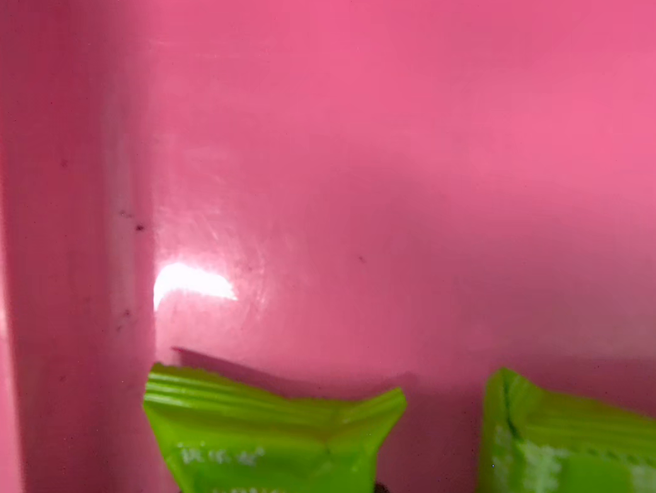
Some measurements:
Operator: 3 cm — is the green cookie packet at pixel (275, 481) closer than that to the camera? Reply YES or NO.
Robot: NO
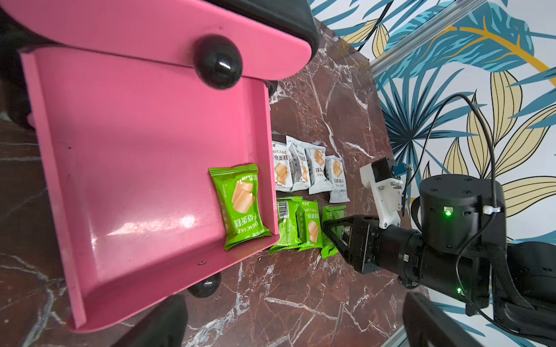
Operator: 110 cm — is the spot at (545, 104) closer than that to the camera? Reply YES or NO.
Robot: YES
